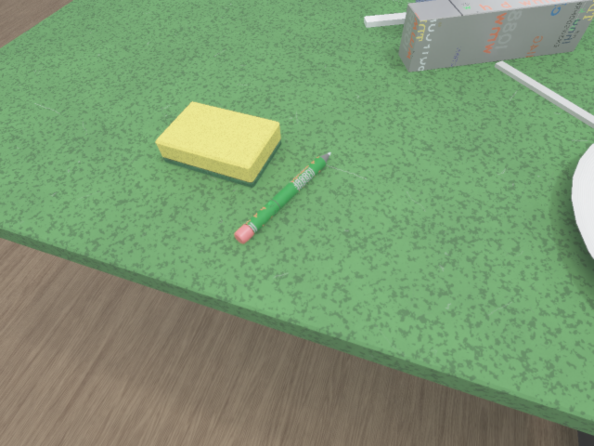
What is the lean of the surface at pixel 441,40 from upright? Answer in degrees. about 0°
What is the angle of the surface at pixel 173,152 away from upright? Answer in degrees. about 1°
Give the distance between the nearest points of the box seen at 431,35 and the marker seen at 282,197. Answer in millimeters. about 161 millimetres
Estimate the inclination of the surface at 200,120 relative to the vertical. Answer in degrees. about 90°
